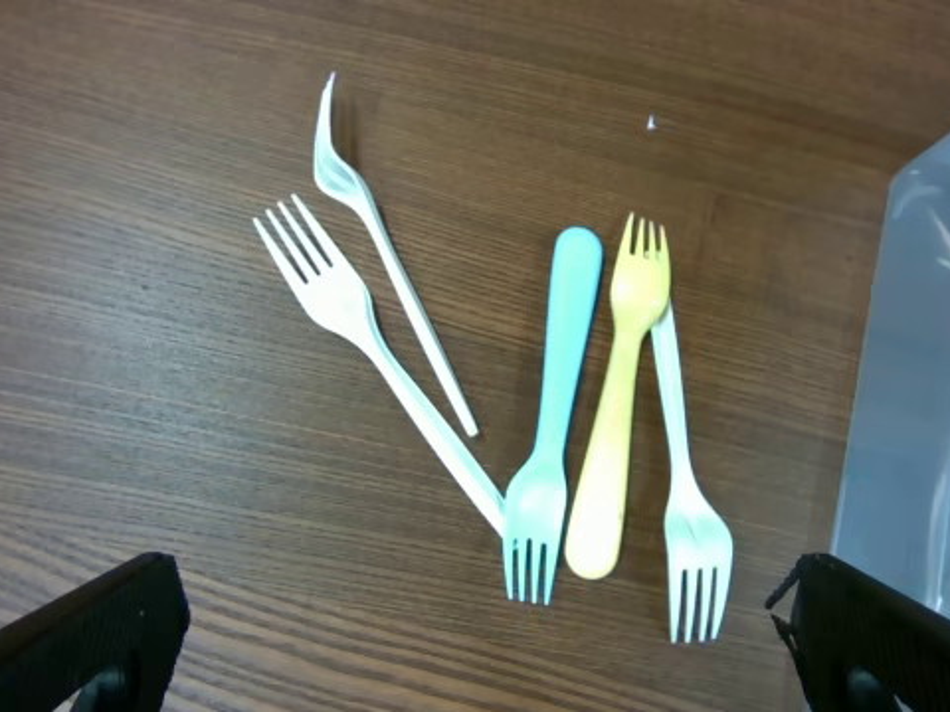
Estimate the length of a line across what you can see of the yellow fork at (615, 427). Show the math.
True size: about 15.8 cm
Opposite edges: (588, 578), (652, 224)
Size in pixels = sqrt((652 - 588)^2 + (578 - 224)^2) = 360 px
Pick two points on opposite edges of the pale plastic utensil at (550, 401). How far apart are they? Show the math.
True size: about 15.8 cm
Opposite edges: (521, 600), (576, 229)
Size in pixels = sqrt((576 - 521)^2 + (600 - 229)^2) = 375 px
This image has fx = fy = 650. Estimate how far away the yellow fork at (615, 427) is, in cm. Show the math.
Distance = focal length * true size / size in pixels = 650 * 15.8 / 360 = 28.5 cm
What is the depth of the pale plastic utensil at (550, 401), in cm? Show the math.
Distance = focal length * true size / size in pixels = 650 * 15.8 / 375 = 27.4 cm
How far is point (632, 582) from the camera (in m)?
0.261
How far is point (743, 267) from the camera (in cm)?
29.7
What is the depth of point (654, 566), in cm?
26.3
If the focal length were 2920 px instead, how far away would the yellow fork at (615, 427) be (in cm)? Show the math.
Distance = focal length * true size / size in pixels = 2920 * 15.8 / 360 = 128.2 cm
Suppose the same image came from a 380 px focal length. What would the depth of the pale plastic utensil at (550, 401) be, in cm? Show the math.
Distance = focal length * true size / size in pixels = 380 * 15.8 / 375 = 16.0 cm
